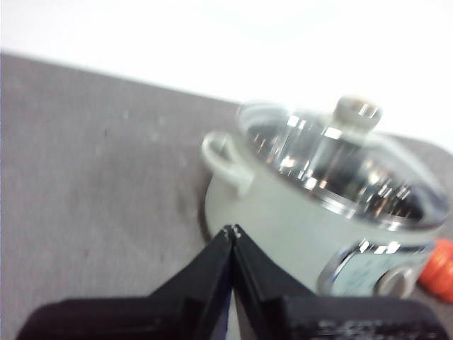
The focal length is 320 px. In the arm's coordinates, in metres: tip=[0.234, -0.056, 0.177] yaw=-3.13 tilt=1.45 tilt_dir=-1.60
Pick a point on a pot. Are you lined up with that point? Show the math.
Pot: at (312, 212)
Spot straight below the gripper: below the picture
Offset right in the picture ≈ 0.082 m
Offset up in the picture ≈ 0.108 m
Picture right, in the arm's axes = (cos(yaw), sin(yaw)) = (cos(-3.13), sin(-3.13)) = (-1.000, -0.012)
Picture up, in the arm's axes = (-sin(yaw), cos(yaw)) = (0.012, -1.000)
Move = offset right × picture right + offset up × picture up = 0.082 × (-1.000, -0.012) + 0.108 × (0.012, -1.000) = (-0.081, -0.109) m
Goal = tip + move = (0.234, -0.056) + (-0.081, -0.109) = (0.153, -0.165) m
Distance to move = √((-0.081)² + (-0.109)²) = 0.136 m
Lined up (within 0.02 m)? 0.136 ≥ 0.02, so no
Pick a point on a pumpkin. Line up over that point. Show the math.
Pumpkin: at (440, 268)
Spot straight below the gripper: below the picture
Offset right in the picture ≈ 0.313 m
Offset up in the picture ≈ 0.193 m
Picture right, in the arm's axes = (cos(yaw), sin(yaw)) = (cos(-3.13), sin(-3.13)) = (-1.000, -0.012)
Picture up, in the arm's axes = (-sin(yaw), cos(yaw)) = (0.012, -1.000)
Move = offset right × picture right + offset up × picture up = 0.313 × (-1.000, -0.012) + 0.193 × (0.012, -1.000) = (-0.311, -0.197) m
Goal = tip + move = (0.234, -0.056) + (-0.311, -0.197) = (-0.077, -0.253) m
Distance to move = √((-0.311)² + (-0.197)²) = 0.368 m
Lined up to begin with (within 0.02 m)? 0.368 ≥ 0.02, so no
